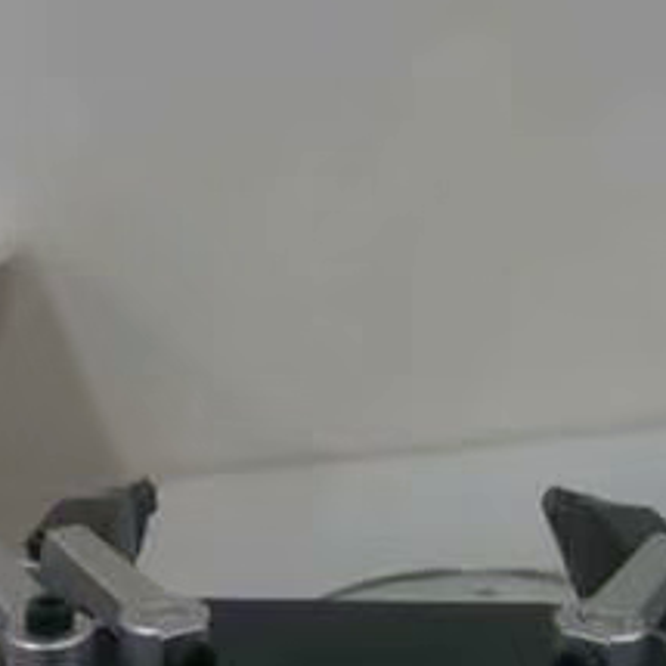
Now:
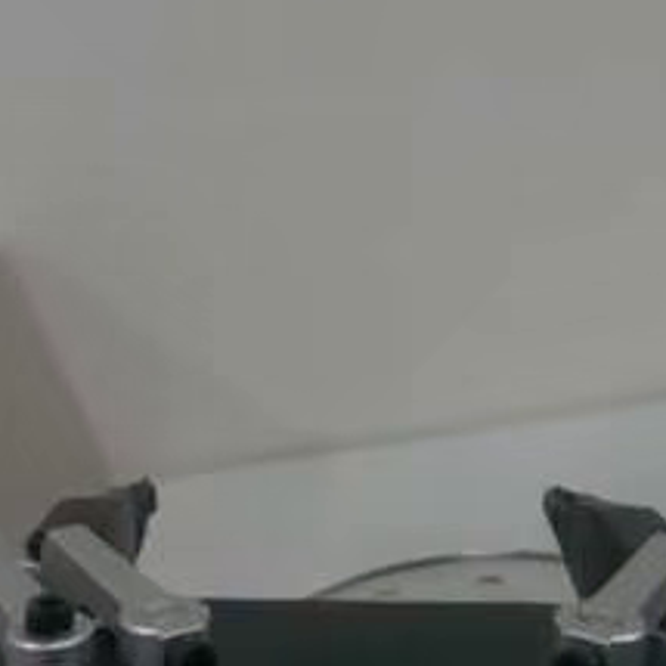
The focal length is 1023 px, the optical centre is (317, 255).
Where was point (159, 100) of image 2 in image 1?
[190, 112]
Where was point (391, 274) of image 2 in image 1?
[406, 292]
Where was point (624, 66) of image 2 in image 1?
[643, 102]
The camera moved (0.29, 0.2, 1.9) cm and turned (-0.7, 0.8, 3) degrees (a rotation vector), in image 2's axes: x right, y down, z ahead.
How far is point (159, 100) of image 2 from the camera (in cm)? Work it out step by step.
Same point in image 1: (190, 112)
Lens distortion: small
Without the rotation = (190, 112) rotated by (0.7, -0.8, -3) degrees = (168, 106)
Disparity in x = 168 - 159 = 9 px, too small to triangulate
Depth ≈ 70.9 cm
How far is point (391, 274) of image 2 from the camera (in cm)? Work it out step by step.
Same point in image 1: (406, 292)
Lens distortion: small
Without the rotation = (406, 292) rotated by (0.7, -0.8, -3) degrees = (393, 275)
Disparity in x = 393 - 391 = 2 px, too small to triangulate
Depth ≈ 71.3 cm
